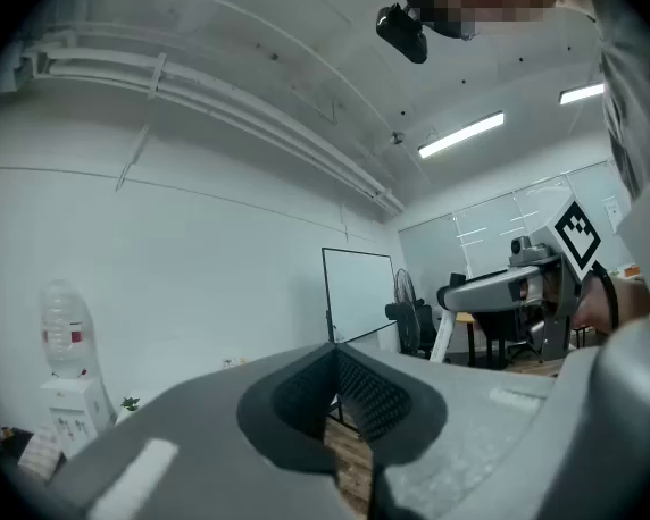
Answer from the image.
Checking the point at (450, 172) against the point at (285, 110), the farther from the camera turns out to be the point at (450, 172).
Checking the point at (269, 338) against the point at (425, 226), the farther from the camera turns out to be the point at (425, 226).
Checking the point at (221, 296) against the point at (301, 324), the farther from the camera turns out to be the point at (301, 324).
